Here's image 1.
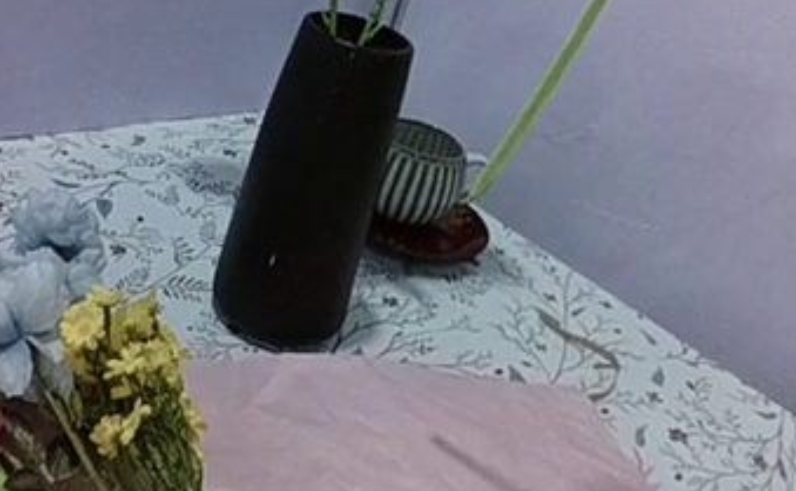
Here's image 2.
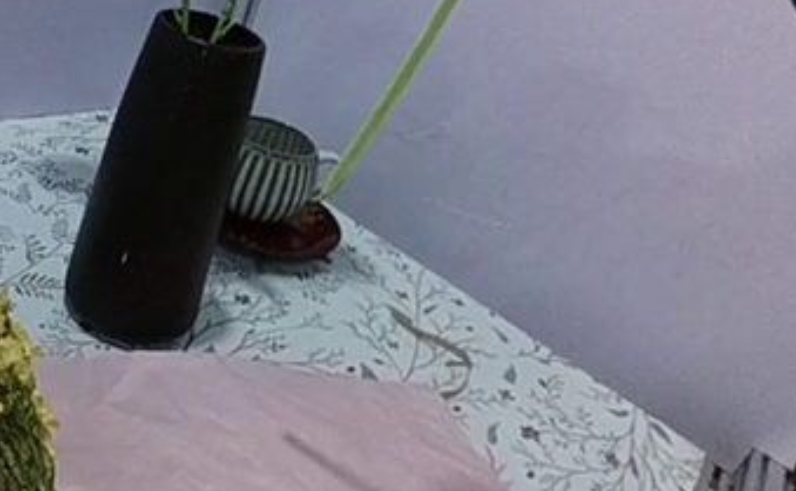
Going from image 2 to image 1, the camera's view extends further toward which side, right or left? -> Left
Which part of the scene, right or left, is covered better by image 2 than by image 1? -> Right
